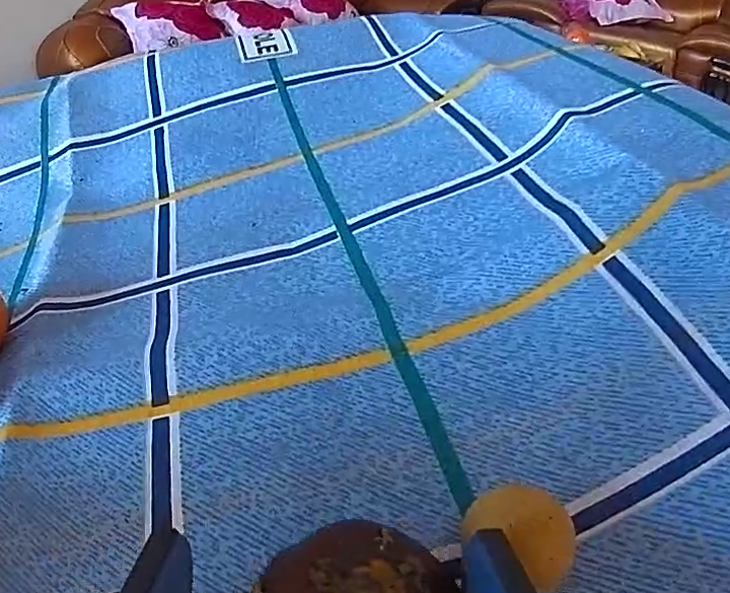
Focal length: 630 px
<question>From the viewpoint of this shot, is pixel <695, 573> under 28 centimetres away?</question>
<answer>Yes</answer>
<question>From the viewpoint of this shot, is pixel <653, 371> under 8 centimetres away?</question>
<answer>No</answer>
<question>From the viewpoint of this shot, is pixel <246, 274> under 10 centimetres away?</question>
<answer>No</answer>
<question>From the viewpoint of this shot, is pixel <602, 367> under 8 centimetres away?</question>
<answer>No</answer>
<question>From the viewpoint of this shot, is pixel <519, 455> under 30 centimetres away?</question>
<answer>Yes</answer>
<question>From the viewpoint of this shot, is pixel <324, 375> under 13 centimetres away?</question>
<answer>No</answer>
